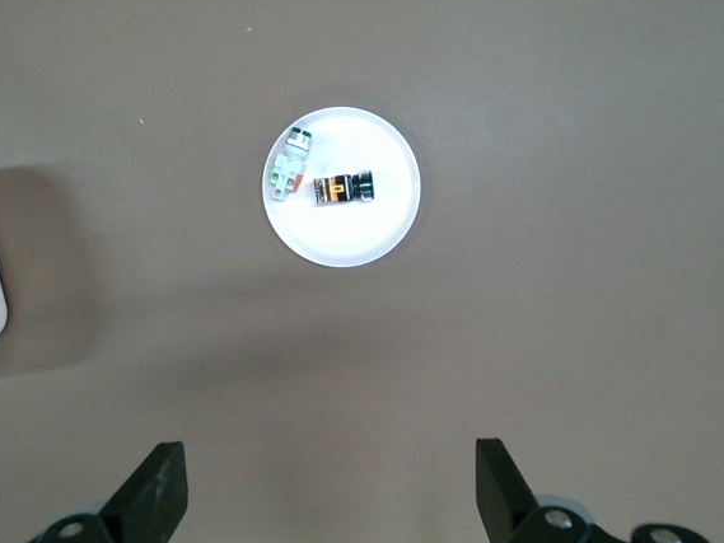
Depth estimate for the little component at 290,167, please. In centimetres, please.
roughly 55.3 cm
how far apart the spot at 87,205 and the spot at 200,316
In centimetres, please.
roughly 19.4 cm
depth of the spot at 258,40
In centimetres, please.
roughly 56.8 cm
